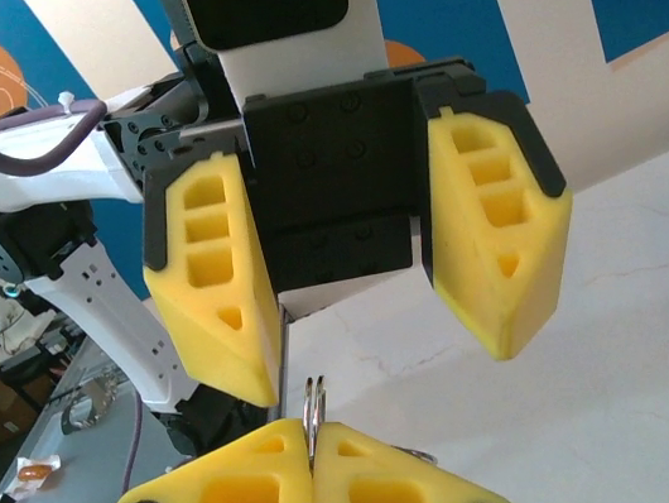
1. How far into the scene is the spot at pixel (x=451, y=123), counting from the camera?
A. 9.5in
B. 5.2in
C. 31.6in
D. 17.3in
B.
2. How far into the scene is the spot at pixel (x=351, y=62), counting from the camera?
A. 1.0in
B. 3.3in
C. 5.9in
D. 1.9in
C.
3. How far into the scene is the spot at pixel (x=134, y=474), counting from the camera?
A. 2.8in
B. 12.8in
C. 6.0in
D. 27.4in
D.
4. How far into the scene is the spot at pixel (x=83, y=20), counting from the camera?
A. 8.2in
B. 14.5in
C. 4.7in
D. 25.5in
D.
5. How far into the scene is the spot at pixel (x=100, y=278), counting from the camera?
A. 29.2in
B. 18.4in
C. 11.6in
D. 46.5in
B.
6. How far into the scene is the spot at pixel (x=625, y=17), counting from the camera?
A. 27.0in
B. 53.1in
A.
